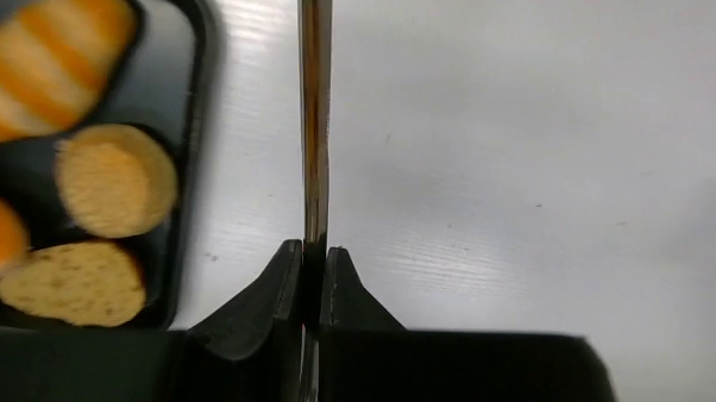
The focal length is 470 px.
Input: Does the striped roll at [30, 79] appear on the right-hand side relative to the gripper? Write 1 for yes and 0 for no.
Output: 0
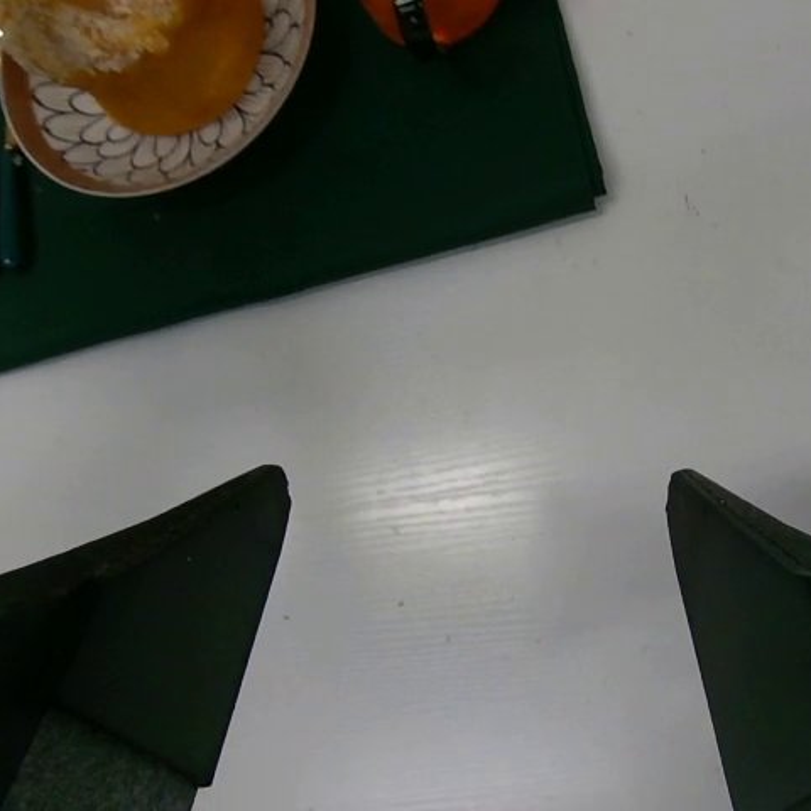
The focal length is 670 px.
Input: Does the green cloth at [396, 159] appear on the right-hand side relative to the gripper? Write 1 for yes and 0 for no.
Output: 0
